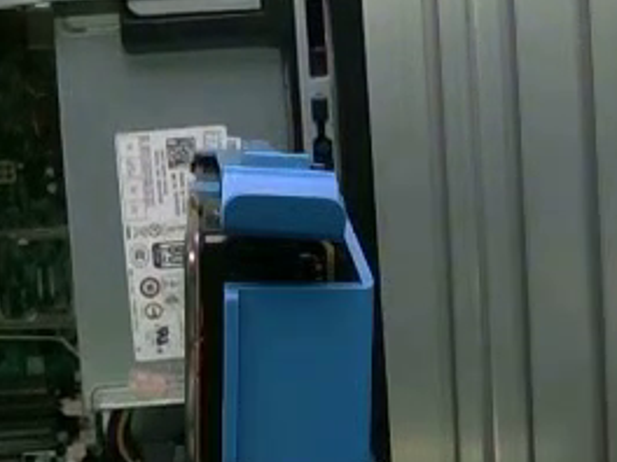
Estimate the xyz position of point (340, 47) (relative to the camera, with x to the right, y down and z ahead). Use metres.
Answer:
(0.010, -0.060, 0.301)

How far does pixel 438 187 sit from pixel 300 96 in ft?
0.65

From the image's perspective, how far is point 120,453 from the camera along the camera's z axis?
0.44m

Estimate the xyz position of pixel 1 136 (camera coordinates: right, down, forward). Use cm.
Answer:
(-14.7, -4.5, 42.8)

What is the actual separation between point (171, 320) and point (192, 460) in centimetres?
18.3

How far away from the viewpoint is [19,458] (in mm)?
450

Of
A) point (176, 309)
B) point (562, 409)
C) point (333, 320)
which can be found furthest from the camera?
point (562, 409)

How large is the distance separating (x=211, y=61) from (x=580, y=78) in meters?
0.26

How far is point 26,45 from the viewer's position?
0.42 meters

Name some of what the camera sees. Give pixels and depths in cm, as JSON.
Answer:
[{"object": "blue carrier", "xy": [286, 344], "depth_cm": 12.5}]

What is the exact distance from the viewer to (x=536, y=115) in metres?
0.49

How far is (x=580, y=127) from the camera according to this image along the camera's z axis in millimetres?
494

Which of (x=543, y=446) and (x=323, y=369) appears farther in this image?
(x=543, y=446)

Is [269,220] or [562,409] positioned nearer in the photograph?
[269,220]

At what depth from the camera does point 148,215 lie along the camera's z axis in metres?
0.31

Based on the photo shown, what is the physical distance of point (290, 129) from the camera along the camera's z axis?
31.1 cm

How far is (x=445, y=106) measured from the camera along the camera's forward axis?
1.581 feet
